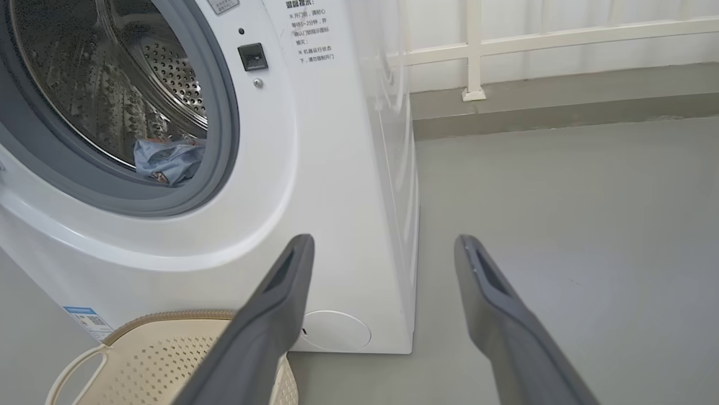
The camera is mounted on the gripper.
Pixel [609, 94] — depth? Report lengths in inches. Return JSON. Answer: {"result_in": 37.5}
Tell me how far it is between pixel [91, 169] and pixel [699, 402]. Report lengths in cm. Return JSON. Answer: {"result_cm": 80.9}
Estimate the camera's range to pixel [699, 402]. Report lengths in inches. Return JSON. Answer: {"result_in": 16.1}
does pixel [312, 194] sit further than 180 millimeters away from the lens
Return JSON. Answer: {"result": true}
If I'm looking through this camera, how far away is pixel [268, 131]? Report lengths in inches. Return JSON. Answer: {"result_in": 13.6}
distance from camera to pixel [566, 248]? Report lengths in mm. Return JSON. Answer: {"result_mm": 645}
